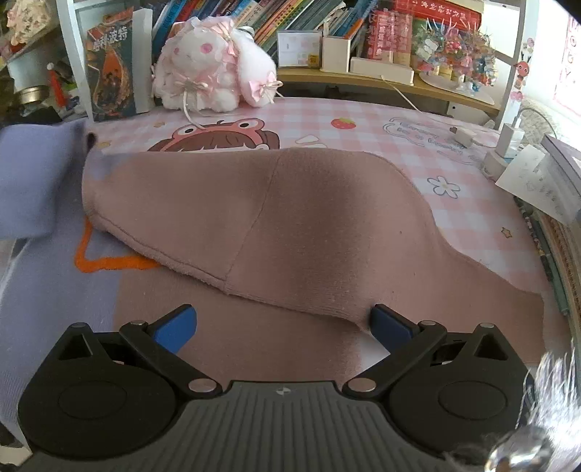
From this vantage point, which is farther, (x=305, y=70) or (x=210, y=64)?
(x=305, y=70)

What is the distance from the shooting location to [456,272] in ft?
0.546

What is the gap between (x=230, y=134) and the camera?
1.175 ft

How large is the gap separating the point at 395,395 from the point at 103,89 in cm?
65.1

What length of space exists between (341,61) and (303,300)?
1.507 ft

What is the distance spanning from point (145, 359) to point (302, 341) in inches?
4.62

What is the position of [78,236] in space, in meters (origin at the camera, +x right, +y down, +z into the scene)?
(-0.216, -0.006, 0.232)

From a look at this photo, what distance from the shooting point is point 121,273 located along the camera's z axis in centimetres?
20.1

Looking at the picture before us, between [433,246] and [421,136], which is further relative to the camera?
[421,136]

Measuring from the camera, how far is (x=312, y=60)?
447 millimetres

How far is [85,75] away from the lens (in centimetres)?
40.7

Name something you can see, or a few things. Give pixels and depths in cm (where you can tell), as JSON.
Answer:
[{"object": "plush rabbit", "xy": [213, 68], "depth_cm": 35.4}, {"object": "pink checked table cover", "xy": [362, 123], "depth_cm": 37.3}, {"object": "lavender knit garment", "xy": [28, 170]}, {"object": "dusty-pink garment", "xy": [309, 217], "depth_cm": 18.9}, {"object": "bookshelf", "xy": [362, 40], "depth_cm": 40.4}]

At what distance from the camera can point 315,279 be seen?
17.2 centimetres

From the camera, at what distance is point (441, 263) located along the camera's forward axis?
0.170 m

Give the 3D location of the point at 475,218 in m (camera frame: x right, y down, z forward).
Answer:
(0.214, -0.026, 0.241)

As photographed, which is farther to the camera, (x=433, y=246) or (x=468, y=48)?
(x=468, y=48)

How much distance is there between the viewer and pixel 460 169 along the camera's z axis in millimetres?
299

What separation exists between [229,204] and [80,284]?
156 millimetres
